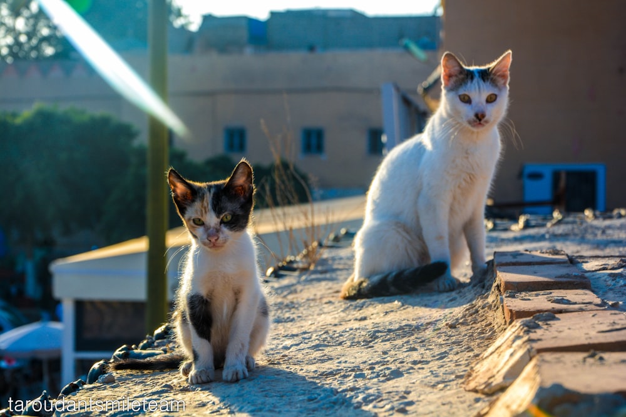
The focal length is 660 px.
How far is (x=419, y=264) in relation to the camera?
4898mm

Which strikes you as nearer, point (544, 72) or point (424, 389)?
point (424, 389)

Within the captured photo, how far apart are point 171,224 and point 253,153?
8617mm

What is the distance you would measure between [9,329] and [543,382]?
1822 cm

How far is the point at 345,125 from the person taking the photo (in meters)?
29.2

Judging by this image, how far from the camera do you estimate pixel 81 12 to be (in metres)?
42.2

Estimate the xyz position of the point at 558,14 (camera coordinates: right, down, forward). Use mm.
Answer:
(4291, -3398, 11602)

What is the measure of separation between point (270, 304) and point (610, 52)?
10.1 metres

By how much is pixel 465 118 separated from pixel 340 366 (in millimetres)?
1995

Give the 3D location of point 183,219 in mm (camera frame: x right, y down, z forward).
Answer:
(-662, 54, 3393)

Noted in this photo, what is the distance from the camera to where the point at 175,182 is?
3346 mm

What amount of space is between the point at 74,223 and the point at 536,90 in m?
22.5

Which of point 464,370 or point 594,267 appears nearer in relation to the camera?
point 464,370

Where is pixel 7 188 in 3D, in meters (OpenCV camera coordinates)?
(-12.76, -0.84, 27.66)

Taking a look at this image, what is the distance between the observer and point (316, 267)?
6805 millimetres

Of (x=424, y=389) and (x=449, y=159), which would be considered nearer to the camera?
(x=424, y=389)

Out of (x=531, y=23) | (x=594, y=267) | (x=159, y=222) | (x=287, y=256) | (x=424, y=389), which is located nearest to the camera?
(x=424, y=389)

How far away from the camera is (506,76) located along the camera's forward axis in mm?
4449

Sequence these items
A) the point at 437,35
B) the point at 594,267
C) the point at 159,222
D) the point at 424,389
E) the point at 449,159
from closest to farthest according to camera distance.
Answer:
the point at 424,389 → the point at 594,267 → the point at 449,159 → the point at 159,222 → the point at 437,35

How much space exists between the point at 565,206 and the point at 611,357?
10.6m

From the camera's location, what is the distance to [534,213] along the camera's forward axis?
11703mm

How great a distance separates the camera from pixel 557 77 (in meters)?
11.8

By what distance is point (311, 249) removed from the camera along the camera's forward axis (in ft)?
22.5
